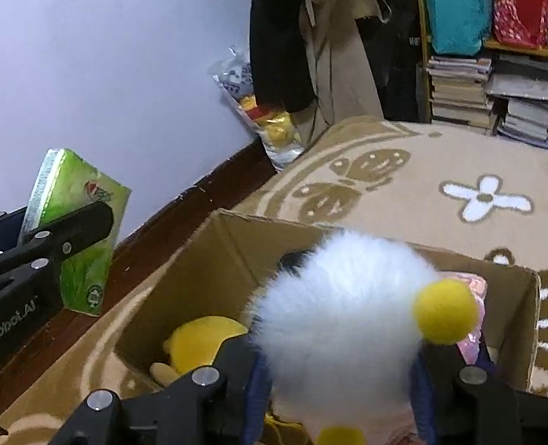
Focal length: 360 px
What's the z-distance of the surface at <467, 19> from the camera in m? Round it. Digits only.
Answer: 0.77
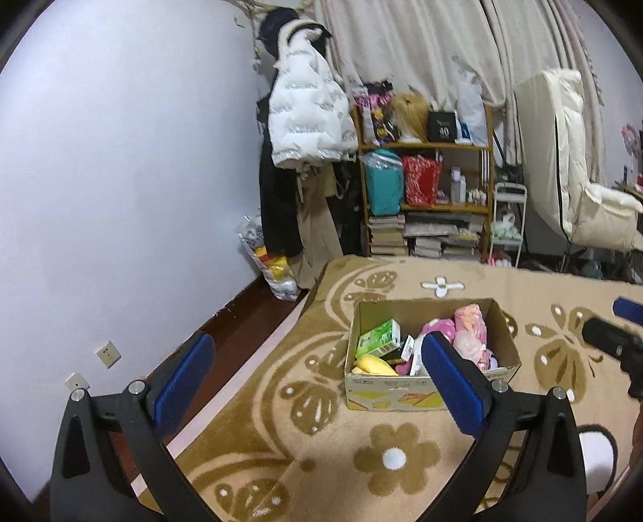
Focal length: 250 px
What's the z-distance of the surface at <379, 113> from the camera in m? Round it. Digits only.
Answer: 1.00
